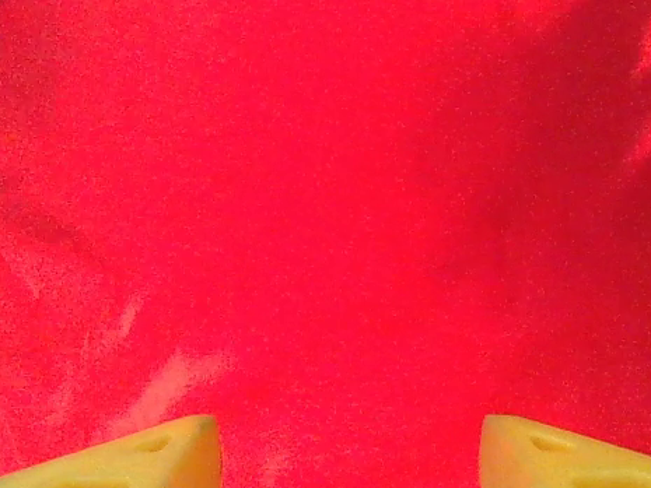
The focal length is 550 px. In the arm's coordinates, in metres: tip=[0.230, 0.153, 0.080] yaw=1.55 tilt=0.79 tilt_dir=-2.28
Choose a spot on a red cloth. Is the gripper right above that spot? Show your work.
Red cloth: at (352, 176)
Where the gripper would land: (517, 365)
Offset right in the picture: about -0.056 m
Offset up in the picture: about 0.057 m
Picture right, in the arm's axes = (cos(yaw), sin(yaw)) = (cos(1.55), sin(1.55)) = (0.021, 1.000)
Picture up, in the arm's axes = (-sin(yaw), cos(yaw)) = (-1.000, 0.021)
Move = offset right * picture right + offset up * picture up = -0.056 * (0.021, 1.000) + 0.057 * (-1.000, 0.021) = (-0.058, -0.055) m
New position = tip + move = (0.230, 0.153) + (-0.058, -0.055) = (0.172, 0.098) m
Distance to move = sqrt((-0.058)^2 + (-0.055)^2) = 0.080 m
Lined up (within 0.02 m)? 0.080 >= 0.02, so no
